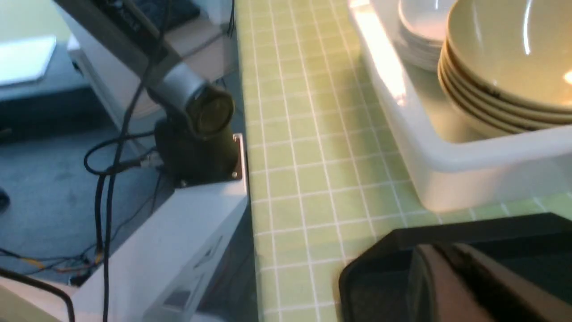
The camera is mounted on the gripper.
Where along the depth axis is the point at column 311, row 205, counting from the camera? 511 millimeters.
please estimate depth for the point at column 190, row 158 Maybe 506 millimeters.
Tell me the distance from the viewpoint to the point at column 248, row 31. Approximately 763 millimeters.
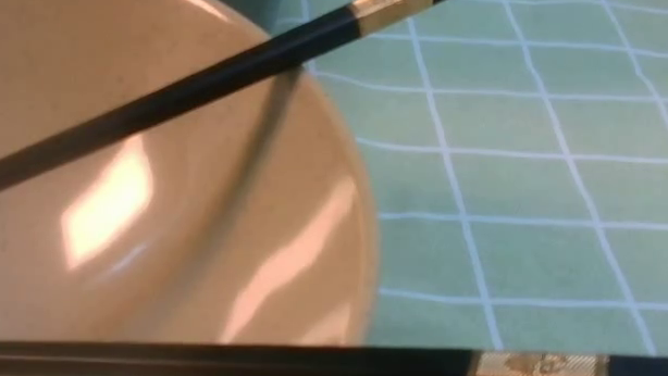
Where along the depth axis is the point at column 233, row 17, counting from the camera? 248 millimeters.
please estimate depth for the point at column 198, row 228 Maybe 255 millimeters.
Tell me the distance from the viewpoint to the point at column 498, row 63. Approximately 422 millimeters.
